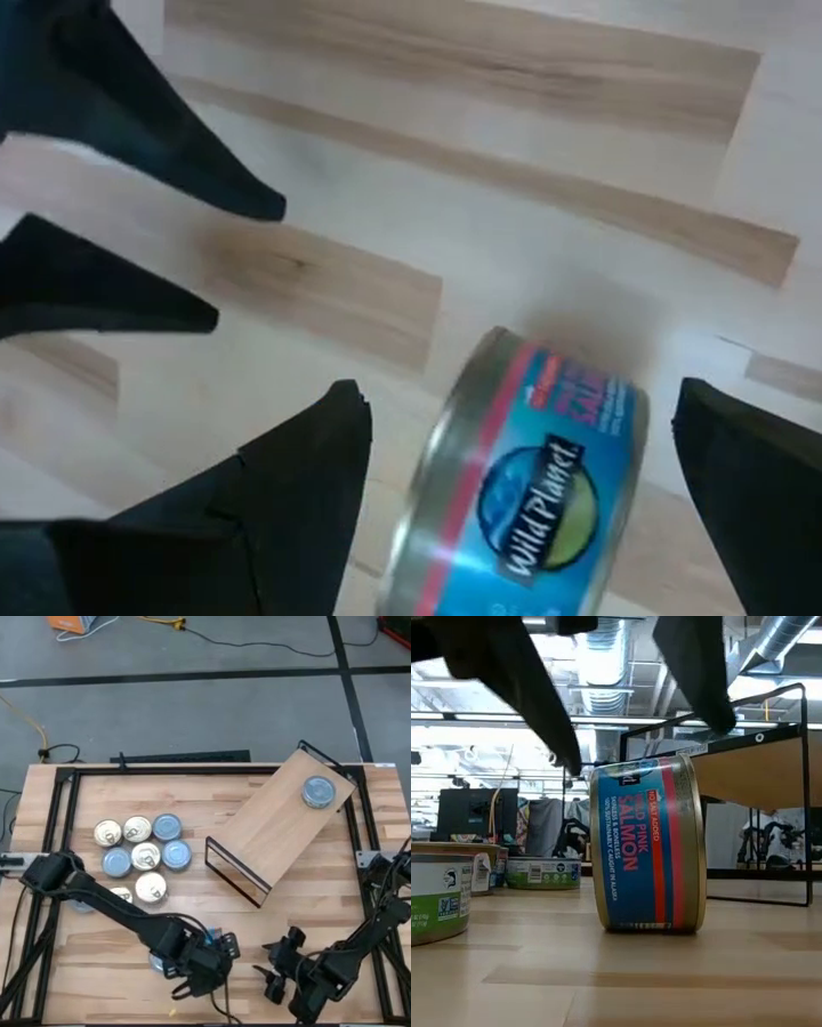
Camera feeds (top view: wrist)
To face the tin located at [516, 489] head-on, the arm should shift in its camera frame down.
